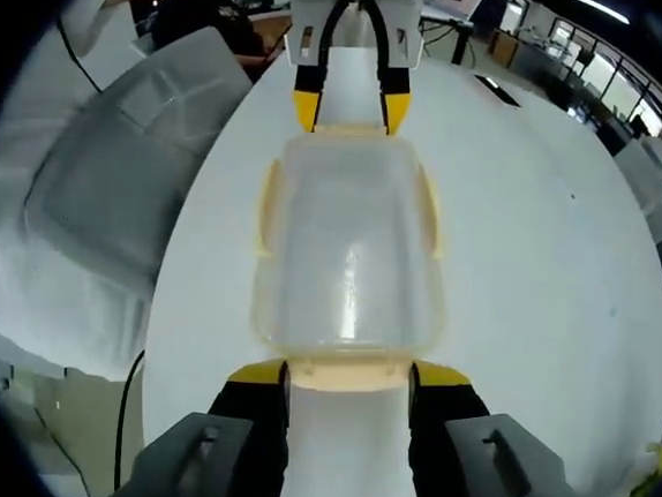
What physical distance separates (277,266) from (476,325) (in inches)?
7.41

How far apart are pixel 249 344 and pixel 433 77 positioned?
23.49 inches

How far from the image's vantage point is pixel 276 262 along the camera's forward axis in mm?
213

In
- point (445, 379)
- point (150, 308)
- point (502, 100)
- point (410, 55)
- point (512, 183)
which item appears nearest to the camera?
point (445, 379)

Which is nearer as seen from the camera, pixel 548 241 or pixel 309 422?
pixel 309 422

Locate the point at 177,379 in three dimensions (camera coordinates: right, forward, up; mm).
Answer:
(-141, 164, -116)

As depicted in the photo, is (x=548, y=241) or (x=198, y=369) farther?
(x=548, y=241)

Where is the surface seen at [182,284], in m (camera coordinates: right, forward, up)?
(-0.146, 0.206, -0.034)

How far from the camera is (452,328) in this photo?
0.605ft

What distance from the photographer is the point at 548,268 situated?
206 millimetres

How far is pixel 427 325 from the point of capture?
0.186m

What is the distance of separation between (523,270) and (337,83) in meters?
0.420

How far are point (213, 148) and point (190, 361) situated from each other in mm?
272

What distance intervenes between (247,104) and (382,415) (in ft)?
1.522

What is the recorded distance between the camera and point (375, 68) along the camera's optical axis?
1.380 feet

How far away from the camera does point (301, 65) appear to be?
0.477ft

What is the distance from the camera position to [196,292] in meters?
0.203

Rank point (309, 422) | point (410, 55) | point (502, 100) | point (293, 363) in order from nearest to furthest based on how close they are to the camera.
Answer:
point (293, 363) → point (410, 55) → point (309, 422) → point (502, 100)

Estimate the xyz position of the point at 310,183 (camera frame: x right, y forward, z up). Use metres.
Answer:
(-0.022, 0.253, 0.069)

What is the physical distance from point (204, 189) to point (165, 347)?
0.182 metres

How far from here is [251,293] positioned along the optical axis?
202 mm

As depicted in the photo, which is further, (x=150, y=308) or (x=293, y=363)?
(x=150, y=308)

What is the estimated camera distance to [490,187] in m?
0.258
